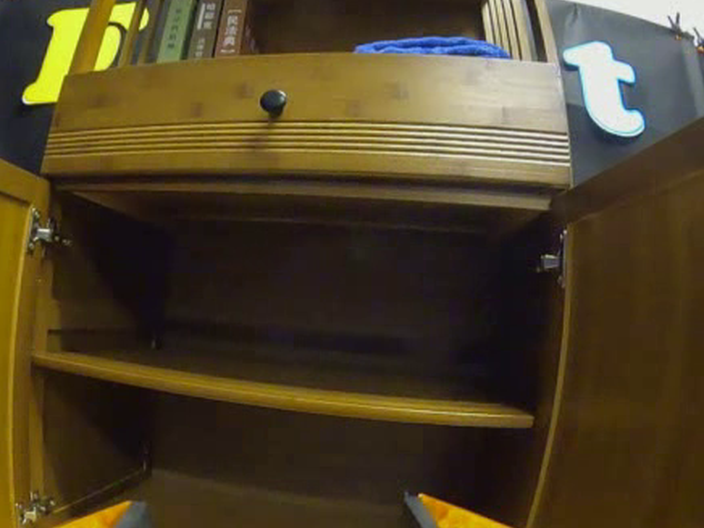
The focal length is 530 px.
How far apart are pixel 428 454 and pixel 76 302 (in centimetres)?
59.1

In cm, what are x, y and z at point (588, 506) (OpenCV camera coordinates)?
(18.3, 19.8, 31.8)

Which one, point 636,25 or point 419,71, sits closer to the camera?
point 419,71

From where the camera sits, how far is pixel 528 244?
1.770ft

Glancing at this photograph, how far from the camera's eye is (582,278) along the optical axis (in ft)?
1.32

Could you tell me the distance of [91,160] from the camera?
1.611 feet

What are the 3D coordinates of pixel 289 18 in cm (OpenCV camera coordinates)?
(-10.6, -55.3, 91.7)

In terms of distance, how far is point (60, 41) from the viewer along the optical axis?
98.2 cm

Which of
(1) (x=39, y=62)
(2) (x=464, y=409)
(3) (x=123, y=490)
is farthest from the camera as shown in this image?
(1) (x=39, y=62)

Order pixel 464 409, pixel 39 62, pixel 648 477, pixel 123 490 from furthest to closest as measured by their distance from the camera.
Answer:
pixel 39 62 → pixel 123 490 → pixel 464 409 → pixel 648 477

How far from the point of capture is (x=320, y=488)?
2.540ft

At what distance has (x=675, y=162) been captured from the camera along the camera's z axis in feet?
0.89

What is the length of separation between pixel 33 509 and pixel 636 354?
0.61 metres

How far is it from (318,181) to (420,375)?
0.37 m

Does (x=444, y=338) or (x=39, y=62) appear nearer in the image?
(x=444, y=338)

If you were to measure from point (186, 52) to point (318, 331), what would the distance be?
21.83 inches

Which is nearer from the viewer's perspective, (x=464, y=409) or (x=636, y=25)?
(x=464, y=409)

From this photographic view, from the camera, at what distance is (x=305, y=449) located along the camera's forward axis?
0.79 meters

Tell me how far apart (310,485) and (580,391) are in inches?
21.78

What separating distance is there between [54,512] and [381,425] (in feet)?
1.68

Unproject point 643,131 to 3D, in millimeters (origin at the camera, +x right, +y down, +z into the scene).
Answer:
(725, -361, 1091)

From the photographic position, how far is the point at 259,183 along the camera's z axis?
48.5 centimetres

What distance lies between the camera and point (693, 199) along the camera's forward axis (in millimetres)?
254
